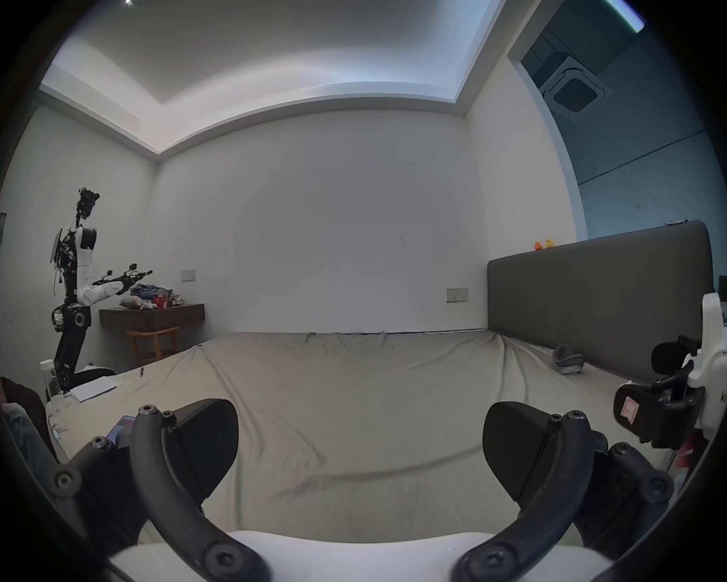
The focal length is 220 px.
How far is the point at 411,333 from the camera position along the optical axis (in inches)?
58.19

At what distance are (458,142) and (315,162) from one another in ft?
3.92

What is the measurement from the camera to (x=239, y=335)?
1402 mm

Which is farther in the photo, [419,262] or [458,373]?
[419,262]

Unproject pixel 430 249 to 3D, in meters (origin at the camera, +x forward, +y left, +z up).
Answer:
(1.508, -0.479, 0.296)

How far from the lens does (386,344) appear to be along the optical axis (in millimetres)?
1236

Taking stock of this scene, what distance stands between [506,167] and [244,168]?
200.1cm

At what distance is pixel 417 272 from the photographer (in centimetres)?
151.4

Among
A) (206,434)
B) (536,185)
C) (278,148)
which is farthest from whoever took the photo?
(278,148)

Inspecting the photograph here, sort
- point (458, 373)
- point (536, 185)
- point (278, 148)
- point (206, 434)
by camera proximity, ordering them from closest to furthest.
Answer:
1. point (206, 434)
2. point (458, 373)
3. point (536, 185)
4. point (278, 148)

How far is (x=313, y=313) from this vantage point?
152.5 cm

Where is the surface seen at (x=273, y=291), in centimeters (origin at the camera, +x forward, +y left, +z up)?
(152.4, 65.8, -0.4)

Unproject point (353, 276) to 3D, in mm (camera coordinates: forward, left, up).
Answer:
(1520, 67, 99)

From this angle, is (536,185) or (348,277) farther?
(348,277)

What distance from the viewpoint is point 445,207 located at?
1497mm

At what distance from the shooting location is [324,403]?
1.918 ft

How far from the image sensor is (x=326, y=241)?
59.73 inches

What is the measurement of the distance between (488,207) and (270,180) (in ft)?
5.62

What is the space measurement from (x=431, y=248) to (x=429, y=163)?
69.9cm

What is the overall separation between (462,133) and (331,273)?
1647mm

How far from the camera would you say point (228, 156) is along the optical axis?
4.929 feet

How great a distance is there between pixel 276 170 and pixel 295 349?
4.505 ft

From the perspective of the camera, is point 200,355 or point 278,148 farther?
point 278,148
